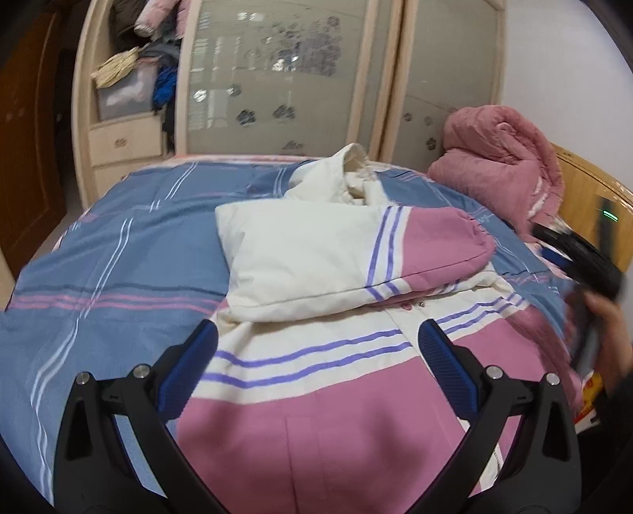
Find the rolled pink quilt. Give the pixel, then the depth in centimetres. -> 503,162, 75 centimeters
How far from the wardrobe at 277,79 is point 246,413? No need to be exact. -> 110 centimeters.
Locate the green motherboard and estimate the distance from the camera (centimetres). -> I can't tell, because I don't see any green motherboard.
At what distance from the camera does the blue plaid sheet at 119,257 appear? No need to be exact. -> 29 centimeters.
